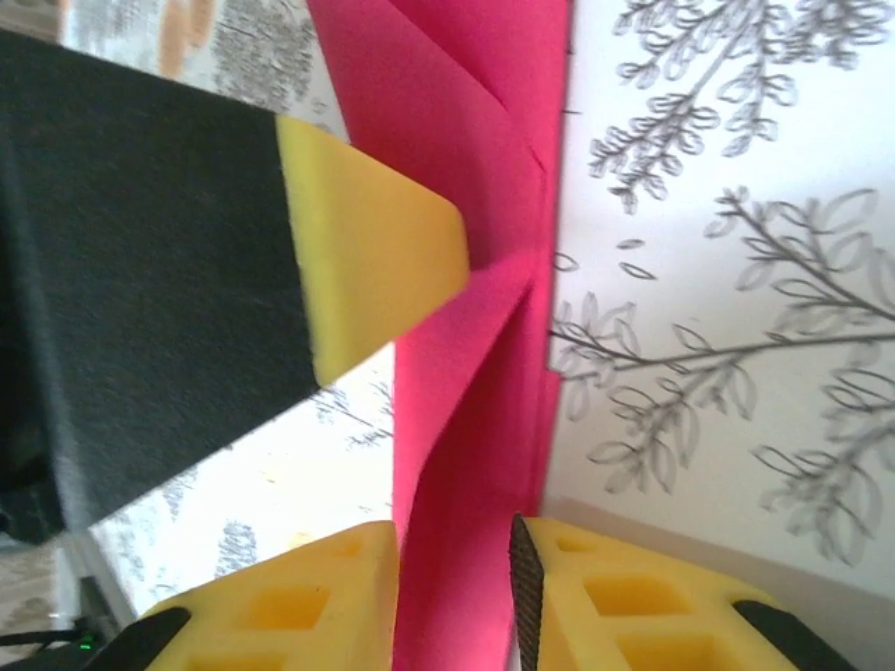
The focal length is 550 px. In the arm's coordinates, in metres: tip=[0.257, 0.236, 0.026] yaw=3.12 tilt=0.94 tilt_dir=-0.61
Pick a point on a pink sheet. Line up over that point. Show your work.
Pink sheet: at (452, 84)
Spot straight below the gripper: (507, 527)
Offset right in the image ~ -0.009 m
Offset up in the image ~ 0.086 m
Image right, in the arm's axes = (cos(yaw), sin(yaw)) = (cos(3.12), sin(3.12)) = (-1.000, 0.022)
Image up, in the arm's axes = (-sin(yaw), cos(yaw)) = (-0.022, -1.000)
Move = offset right * image right + offset up * image up = -0.009 * (-1.000, 0.022) + 0.086 * (-0.022, -1.000) = (0.007, -0.086) m
Target = tip + move = (0.257, 0.236) + (0.007, -0.086) = (0.264, 0.150) m
Length of the move = sqrt(0.007**2 + (-0.086)**2) = 0.086 m
Lined up already (within 0.02 m)? 0.086 >= 0.02, so no
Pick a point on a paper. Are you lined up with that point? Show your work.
Paper: at (722, 332)
Spot straight below the gripper: (507, 527)
Offset right in the image ~ 0.038 m
Offset up in the image ~ 0.035 m
Image right, in the arm's axes = (cos(yaw), sin(yaw)) = (cos(3.12), sin(3.12)) = (-1.000, 0.022)
Image up, in the arm's axes = (-sin(yaw), cos(yaw)) = (-0.022, -1.000)
Move = offset right * image right + offset up * image up = 0.038 * (-1.000, 0.022) + 0.035 * (-0.022, -1.000) = (-0.039, -0.034) m
Target = tip + move = (0.257, 0.236) + (-0.039, -0.034) = (0.218, 0.202) m
Length of the move = sqrt((-0.039)**2 + (-0.034)**2) = 0.052 m
Lined up (within 0.02 m)? 0.052 >= 0.02, so no
